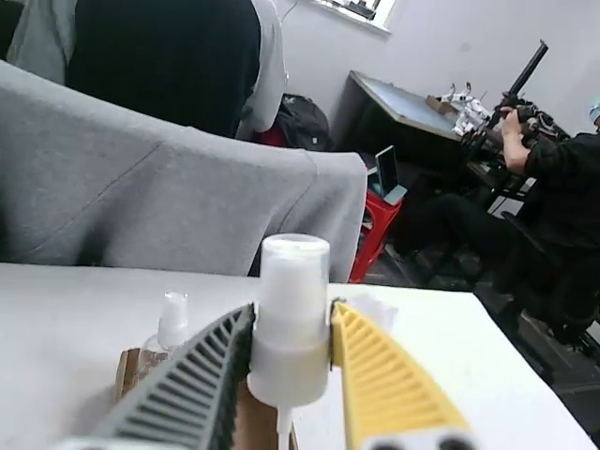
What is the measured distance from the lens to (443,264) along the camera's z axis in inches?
81.61

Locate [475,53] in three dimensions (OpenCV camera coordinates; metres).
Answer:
(1.084, -1.074, 2.633)

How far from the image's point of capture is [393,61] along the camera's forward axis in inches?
102.74

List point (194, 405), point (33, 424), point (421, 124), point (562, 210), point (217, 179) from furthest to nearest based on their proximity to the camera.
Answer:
point (421, 124)
point (562, 210)
point (217, 179)
point (33, 424)
point (194, 405)

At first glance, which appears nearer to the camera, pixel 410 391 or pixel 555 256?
pixel 410 391

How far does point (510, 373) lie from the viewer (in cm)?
68.3

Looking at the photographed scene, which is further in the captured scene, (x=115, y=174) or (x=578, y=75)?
(x=578, y=75)

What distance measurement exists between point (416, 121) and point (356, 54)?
0.785m

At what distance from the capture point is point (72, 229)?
1.708 feet

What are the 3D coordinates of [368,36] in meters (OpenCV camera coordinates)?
(0.402, -1.128, 2.507)

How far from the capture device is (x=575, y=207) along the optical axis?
136.0cm

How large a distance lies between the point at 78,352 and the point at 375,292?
455 millimetres

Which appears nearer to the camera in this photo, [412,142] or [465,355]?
[465,355]

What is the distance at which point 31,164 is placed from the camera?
460 mm

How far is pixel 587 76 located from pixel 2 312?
304.6cm

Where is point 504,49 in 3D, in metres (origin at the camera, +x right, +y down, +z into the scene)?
(1.268, -1.106, 2.638)

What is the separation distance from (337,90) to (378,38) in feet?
1.218

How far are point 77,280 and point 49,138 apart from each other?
17.4cm

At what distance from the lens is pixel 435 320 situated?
2.353ft

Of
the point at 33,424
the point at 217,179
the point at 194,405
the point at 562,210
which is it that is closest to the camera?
the point at 194,405

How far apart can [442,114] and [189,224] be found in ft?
6.768

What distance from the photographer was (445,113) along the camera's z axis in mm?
2342

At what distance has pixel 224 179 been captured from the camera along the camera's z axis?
51.7 cm
